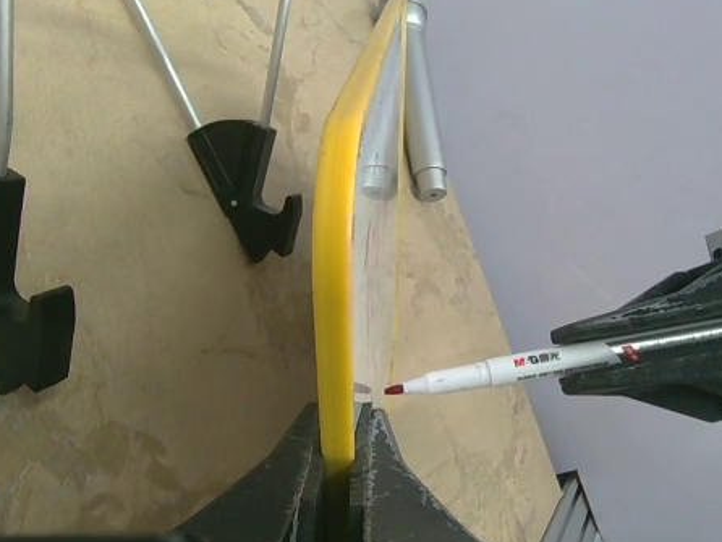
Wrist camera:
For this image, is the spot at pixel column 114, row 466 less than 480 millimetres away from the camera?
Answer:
Yes
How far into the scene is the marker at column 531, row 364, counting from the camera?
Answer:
~206 millimetres
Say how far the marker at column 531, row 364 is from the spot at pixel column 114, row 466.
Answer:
~147 millimetres
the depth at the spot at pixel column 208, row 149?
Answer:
~314 millimetres
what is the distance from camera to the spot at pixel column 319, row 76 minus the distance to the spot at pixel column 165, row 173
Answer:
~187 millimetres
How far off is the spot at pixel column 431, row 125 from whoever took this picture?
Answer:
~587 millimetres
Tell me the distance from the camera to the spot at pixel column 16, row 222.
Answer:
~183 millimetres
